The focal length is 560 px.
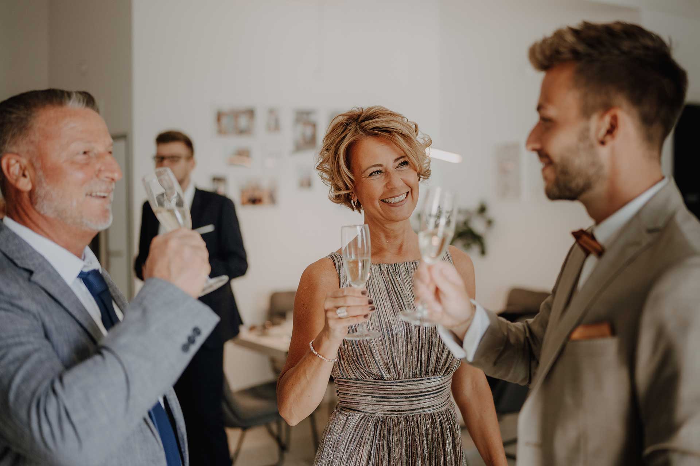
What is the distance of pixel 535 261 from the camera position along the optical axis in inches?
248

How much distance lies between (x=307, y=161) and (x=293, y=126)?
40 cm

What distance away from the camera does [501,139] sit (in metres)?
6.61

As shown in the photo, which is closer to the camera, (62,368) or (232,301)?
(62,368)

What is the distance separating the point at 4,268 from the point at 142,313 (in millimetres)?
348

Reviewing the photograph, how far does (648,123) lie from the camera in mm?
1046

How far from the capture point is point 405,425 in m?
1.79

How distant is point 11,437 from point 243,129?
507cm

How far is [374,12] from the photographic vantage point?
627 cm

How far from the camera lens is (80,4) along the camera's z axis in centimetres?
667

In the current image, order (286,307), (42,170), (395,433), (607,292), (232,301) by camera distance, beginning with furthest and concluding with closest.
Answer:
1. (286,307)
2. (232,301)
3. (395,433)
4. (42,170)
5. (607,292)

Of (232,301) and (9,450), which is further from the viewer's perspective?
(232,301)

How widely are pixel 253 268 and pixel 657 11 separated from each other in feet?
15.1

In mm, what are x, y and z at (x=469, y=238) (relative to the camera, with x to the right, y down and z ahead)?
(1430, 63, 6699)

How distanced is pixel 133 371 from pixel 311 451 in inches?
153

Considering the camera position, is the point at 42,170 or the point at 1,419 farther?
the point at 42,170

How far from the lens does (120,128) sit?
5.78 metres

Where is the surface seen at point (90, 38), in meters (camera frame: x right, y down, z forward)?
(-2.95, -2.21, 6.37)

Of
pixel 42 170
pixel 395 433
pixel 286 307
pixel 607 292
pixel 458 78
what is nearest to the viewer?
pixel 607 292

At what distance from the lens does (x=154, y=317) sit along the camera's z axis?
1104 mm

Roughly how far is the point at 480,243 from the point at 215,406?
4084mm

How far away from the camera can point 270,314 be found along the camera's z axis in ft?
18.9

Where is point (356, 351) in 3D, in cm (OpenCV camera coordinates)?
(2, 39, 184)
